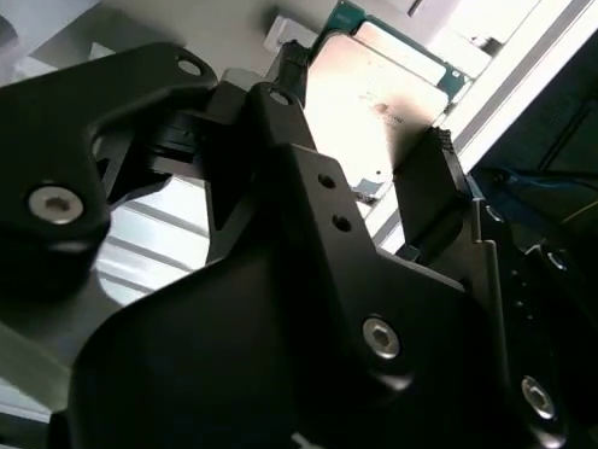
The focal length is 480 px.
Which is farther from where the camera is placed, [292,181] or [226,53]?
[226,53]

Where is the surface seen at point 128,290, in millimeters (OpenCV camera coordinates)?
(-131, 50, 378)

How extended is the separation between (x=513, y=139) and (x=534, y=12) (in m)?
1.048

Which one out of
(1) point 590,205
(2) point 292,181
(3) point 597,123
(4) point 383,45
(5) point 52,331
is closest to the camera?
(5) point 52,331

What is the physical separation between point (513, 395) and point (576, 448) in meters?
0.019

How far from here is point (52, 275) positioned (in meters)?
0.065

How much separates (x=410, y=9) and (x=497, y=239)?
14.6cm

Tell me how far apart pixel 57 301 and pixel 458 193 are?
0.102 m

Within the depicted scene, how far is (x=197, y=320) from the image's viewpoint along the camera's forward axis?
0.067 m

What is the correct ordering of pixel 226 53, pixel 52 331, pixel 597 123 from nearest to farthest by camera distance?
pixel 52 331 → pixel 226 53 → pixel 597 123

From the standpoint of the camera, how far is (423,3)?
211 mm

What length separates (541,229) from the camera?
136.3 centimetres

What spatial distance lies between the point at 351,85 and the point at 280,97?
0.119ft

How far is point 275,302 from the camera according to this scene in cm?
7.5

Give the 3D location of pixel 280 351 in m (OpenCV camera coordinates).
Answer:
(-0.003, 0.018, 0.069)

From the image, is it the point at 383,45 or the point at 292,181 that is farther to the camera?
the point at 383,45

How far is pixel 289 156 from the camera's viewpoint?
0.091 m

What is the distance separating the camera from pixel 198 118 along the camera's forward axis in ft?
0.340

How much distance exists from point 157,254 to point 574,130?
115.0 cm

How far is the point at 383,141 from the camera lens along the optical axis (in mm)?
154

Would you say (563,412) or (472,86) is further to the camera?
(472,86)

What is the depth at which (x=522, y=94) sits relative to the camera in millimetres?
255

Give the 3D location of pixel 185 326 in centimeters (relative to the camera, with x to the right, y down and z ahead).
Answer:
(-1.5, 1.4, 6.6)
